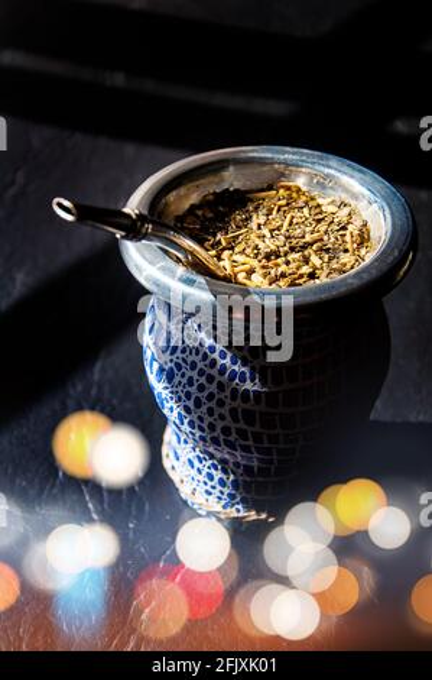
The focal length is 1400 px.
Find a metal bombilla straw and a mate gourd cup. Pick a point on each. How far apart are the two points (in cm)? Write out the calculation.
Metal bombilla straw: pixel (140, 232), depth: about 39.0 cm
Mate gourd cup: pixel (242, 384), depth: about 40.7 cm
Offset in the image plane: about 5.1 cm
Depth offset = 40.7 - 39.0 = 1.7 cm
Straight-line distance = sqrt(offset in the image plane^2 + depth offset^2) = sqrt(5.1^2 + 1.7^2) = 5.4 cm
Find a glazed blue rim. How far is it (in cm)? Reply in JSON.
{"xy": [302, 297], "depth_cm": 38.3}
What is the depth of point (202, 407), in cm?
41.5
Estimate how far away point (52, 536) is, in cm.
45.8
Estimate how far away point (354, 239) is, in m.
0.414
